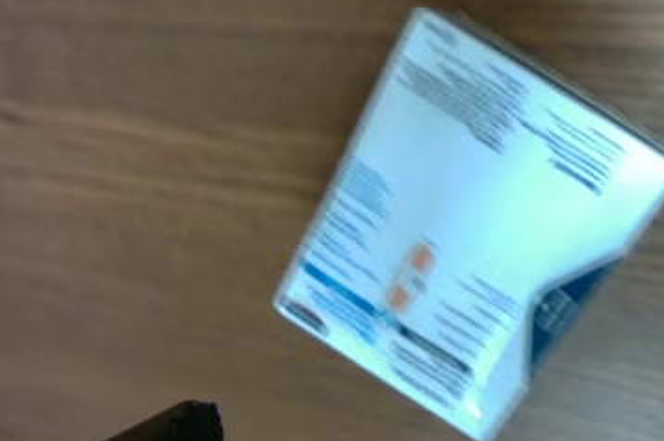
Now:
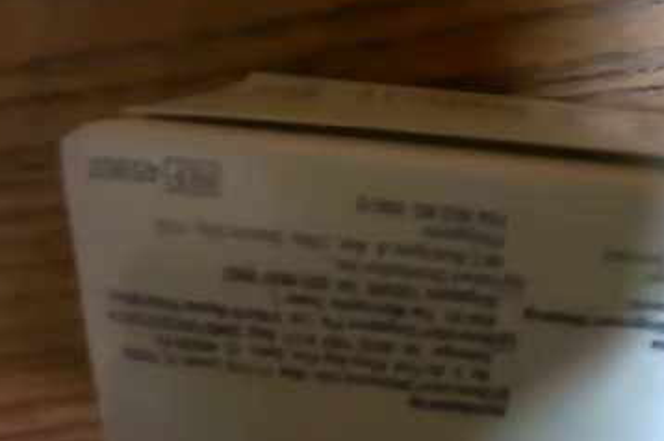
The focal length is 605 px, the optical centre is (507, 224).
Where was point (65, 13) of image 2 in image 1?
out of view
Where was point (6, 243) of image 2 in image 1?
[327, 70]
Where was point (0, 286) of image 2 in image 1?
[317, 89]
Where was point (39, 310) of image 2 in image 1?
[329, 104]
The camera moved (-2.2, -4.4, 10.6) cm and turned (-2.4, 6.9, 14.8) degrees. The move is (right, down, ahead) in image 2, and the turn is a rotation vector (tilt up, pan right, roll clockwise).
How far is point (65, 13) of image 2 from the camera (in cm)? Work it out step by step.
In image 1: out of view, so can't triangulate
Depth: about 7.9 cm
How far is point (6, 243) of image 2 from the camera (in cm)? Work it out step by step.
In image 1: (327, 70)
Lens distortion: too large to triangulate
Depth: about 9.2 cm
